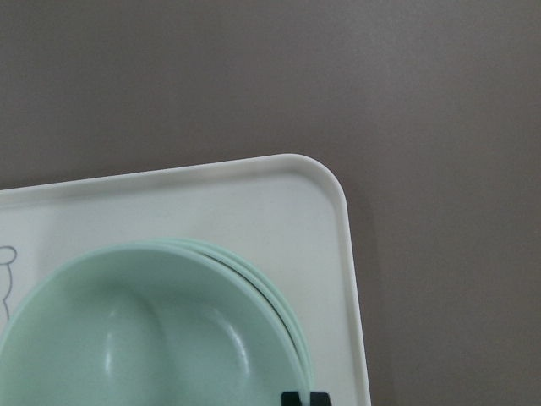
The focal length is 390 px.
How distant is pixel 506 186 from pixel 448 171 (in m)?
0.034

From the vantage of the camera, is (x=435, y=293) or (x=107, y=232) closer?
(x=435, y=293)

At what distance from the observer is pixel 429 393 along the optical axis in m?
0.227

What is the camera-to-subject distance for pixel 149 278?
21.3 cm

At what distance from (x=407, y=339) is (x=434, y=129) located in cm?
12.6

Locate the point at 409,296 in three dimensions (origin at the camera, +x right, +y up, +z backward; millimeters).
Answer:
(82, -56, -231)

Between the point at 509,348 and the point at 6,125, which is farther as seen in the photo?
the point at 6,125

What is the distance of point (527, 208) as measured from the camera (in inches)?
8.97

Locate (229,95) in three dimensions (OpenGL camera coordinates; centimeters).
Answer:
(-2.7, 6.8, -25.0)

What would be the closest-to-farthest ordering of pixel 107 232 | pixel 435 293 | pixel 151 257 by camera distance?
1. pixel 151 257
2. pixel 435 293
3. pixel 107 232

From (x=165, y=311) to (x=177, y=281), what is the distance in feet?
0.069

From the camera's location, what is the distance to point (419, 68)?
23.9cm

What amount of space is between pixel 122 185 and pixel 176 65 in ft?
0.280

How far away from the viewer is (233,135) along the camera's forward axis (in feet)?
0.813

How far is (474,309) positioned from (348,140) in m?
0.123

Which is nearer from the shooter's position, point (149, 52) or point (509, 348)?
point (509, 348)

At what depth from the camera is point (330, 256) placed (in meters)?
0.235

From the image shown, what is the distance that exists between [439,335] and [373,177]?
10.0 centimetres

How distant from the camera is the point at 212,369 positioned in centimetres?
22.0

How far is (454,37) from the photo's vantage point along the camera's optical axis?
0.238 metres

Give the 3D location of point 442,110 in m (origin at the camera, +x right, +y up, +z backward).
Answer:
(0.103, 0.055, -0.236)

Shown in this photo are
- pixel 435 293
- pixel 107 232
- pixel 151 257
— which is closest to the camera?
pixel 151 257

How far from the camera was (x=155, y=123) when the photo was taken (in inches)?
10.00
